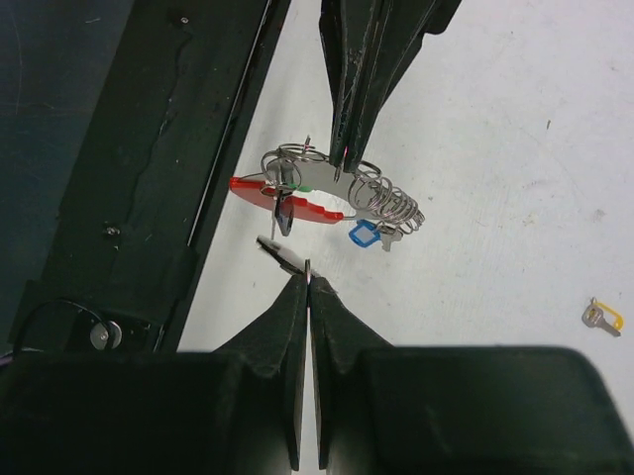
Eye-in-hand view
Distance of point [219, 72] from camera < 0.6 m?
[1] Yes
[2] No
1
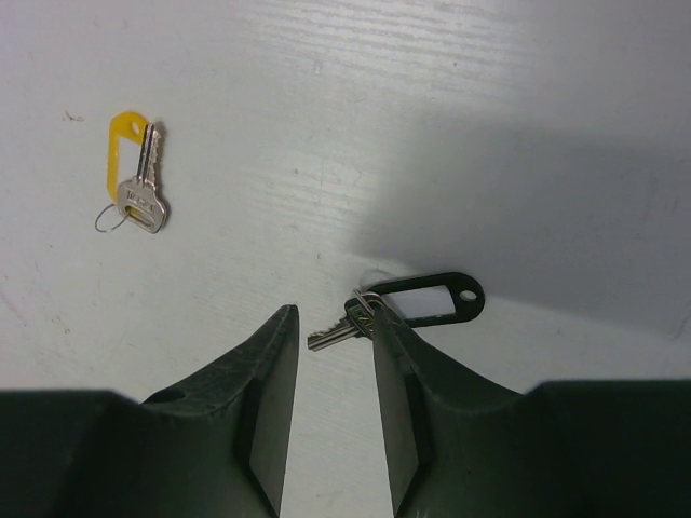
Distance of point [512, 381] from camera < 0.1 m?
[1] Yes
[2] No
2
